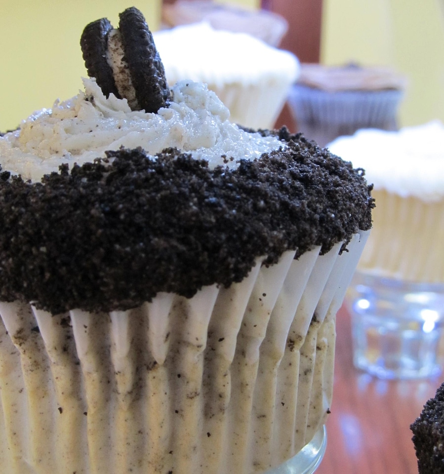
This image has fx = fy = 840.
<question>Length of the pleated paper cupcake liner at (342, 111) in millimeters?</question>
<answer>about 61 mm</answer>
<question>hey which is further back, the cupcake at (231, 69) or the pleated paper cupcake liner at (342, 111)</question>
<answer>the pleated paper cupcake liner</answer>
